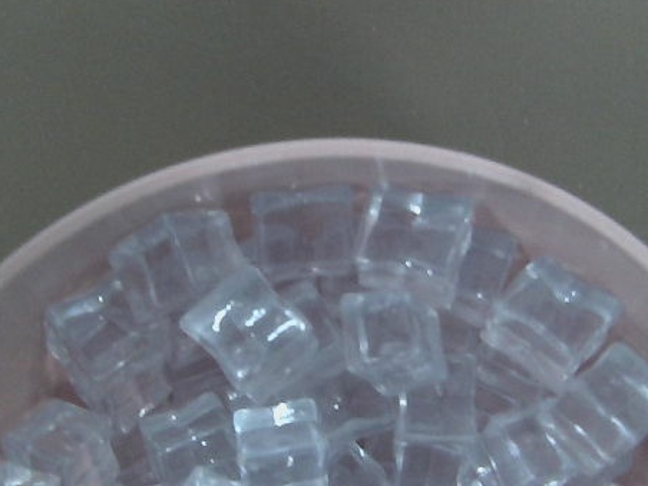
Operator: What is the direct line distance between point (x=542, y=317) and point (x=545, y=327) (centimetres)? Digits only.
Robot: 0.3
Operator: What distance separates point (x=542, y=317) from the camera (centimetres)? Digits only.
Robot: 16.7
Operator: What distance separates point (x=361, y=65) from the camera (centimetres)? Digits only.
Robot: 22.6
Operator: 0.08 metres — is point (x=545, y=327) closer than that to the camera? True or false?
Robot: false
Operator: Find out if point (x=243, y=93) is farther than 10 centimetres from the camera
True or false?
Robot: true
